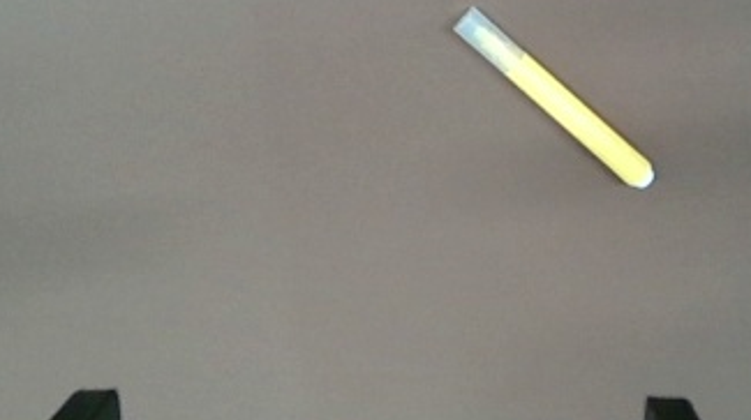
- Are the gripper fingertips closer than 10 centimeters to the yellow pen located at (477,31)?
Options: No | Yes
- No
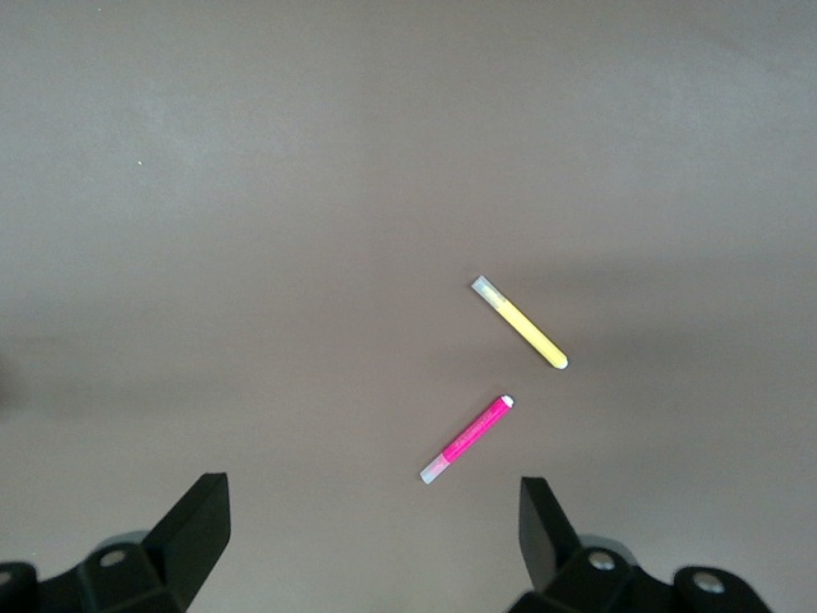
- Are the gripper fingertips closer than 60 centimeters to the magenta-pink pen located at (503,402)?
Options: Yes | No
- Yes
